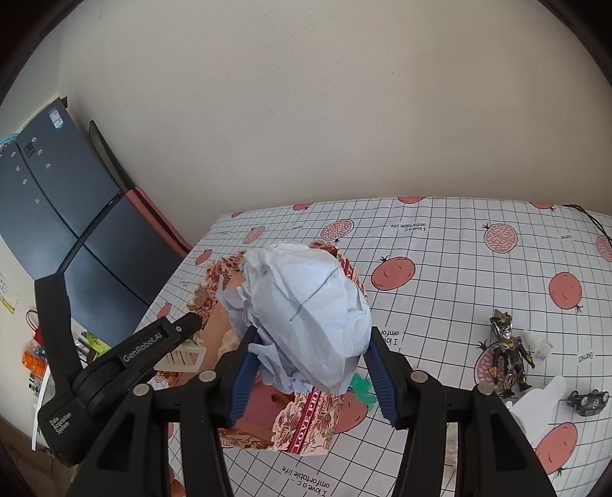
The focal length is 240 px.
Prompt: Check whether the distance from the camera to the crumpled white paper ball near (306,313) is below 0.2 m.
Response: yes

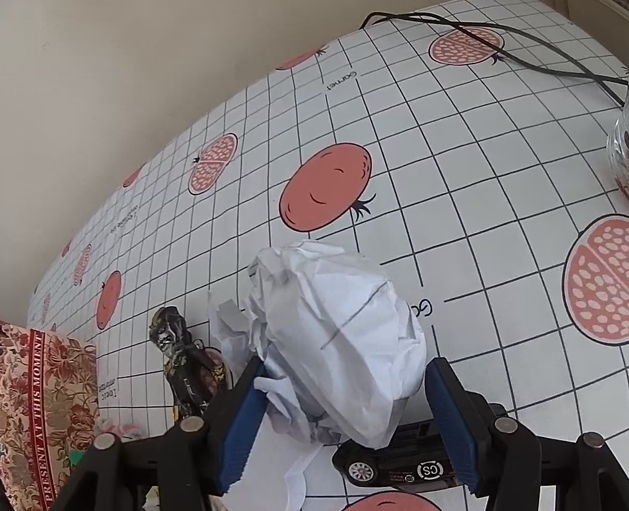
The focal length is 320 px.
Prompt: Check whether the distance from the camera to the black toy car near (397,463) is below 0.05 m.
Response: no

